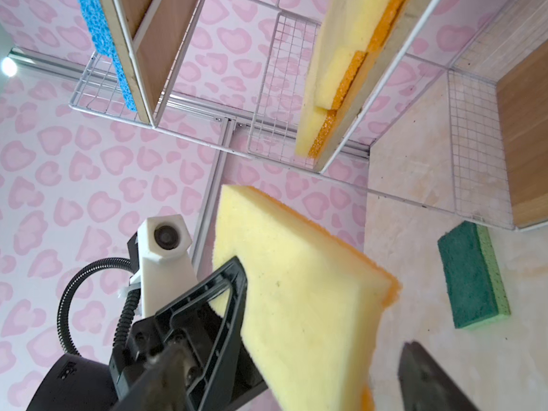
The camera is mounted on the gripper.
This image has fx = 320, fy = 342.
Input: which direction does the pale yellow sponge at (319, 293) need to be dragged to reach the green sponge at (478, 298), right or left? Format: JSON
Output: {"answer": "right"}
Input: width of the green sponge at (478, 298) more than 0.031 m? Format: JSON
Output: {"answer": true}
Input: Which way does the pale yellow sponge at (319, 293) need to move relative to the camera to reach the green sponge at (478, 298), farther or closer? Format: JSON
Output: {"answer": "farther"}
